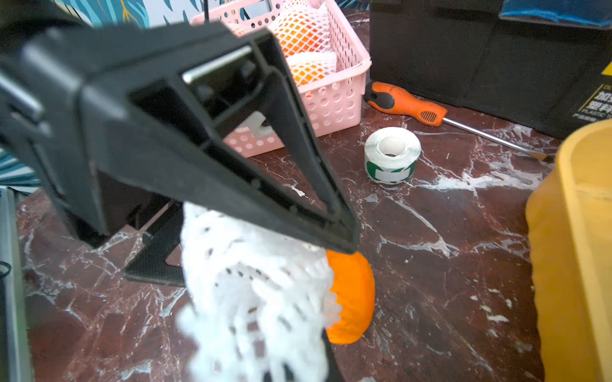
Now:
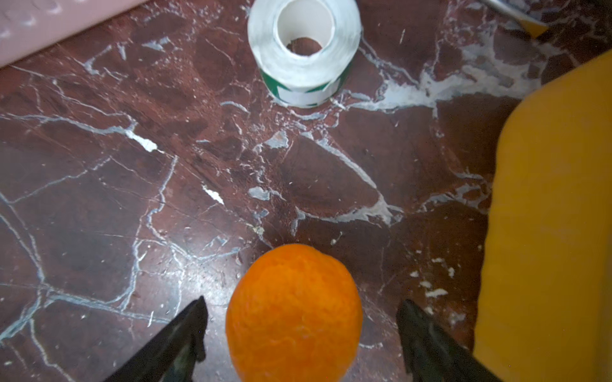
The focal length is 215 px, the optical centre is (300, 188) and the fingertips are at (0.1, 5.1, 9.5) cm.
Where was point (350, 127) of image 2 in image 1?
[417, 196]
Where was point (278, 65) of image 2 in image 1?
[378, 159]
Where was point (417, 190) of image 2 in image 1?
[468, 237]
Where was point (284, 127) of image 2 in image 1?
[376, 192]
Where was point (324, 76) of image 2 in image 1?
[401, 164]
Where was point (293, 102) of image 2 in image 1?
[382, 180]
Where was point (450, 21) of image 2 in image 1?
[478, 150]
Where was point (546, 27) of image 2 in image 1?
[546, 155]
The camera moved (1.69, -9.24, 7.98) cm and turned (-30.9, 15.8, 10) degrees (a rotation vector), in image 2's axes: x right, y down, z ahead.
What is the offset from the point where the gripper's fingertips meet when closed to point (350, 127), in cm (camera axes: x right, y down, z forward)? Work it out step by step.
Same point in image 1: (417, 196)
Lens distortion: small
Without the rotation = (417, 196) rotated by (30.9, -15.8, -10) degrees = (349, 58)
Disparity in y = 58 − 127 = -69 px
Pixels from centre = 58 − 188 = -130 px
Depth = (focal length × move down − pixels from centre × move ahead) ÷ disparity = (215 × (-9.24) − (-130) × 7.98) ÷ (-69) = (-1986.6 − (-1037.4)) ÷ (-69) = -949.2 ÷ (-69) = 13.8 cm
Right of the camera ≈ 3.2 cm
Down from the camera ≈ -3.7 cm
Offset = (right, down, depth) − fingertips = (3.2, -3.7, 13.8) − (0.1, 5.1, 9.5) = (3.1, -8.8, 4.3) cm
Is that point where the fingertips would close? no
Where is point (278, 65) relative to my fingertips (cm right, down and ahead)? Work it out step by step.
Same point in image 1: (378, 159)
Lens distortion: small
Without the rotation = (378, 159) rotated by (30.9, -15.8, -10) degrees = (307, 11)
Disparity in y = 11 − 65 = -54 px
Pixels from centre = 11 − 188 = -177 px
Depth = (focal length × move down − pixels from centre × move ahead) ÷ disparity = (215 × (-9.24) − (-177) × 7.98) ÷ (-54) = (-1986.6 − (-1412.46)) ÷ (-54) = -574.14 ÷ (-54) = 10.6 cm
Right of the camera ≈ -1.1 cm
Down from the camera ≈ -5.6 cm
Offset = (right, down, depth) − fingertips = (-1.1, -5.6, 10.6) − (0.1, 5.1, 9.5) = (-1.2, -10.7, 1.1) cm
Is that point where the fingertips would close? no
